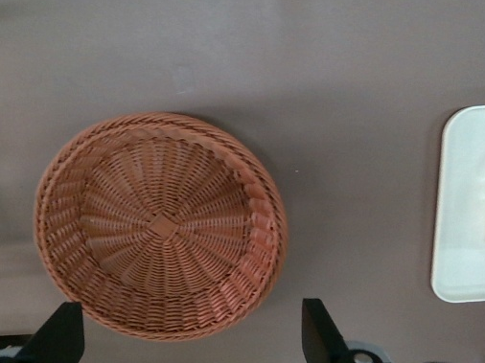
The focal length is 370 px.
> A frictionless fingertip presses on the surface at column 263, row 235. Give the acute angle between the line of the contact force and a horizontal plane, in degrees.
32
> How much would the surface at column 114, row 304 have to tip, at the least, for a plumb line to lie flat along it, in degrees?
33
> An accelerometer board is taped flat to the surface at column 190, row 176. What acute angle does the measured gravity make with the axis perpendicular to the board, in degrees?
5
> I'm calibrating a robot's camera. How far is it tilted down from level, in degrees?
71
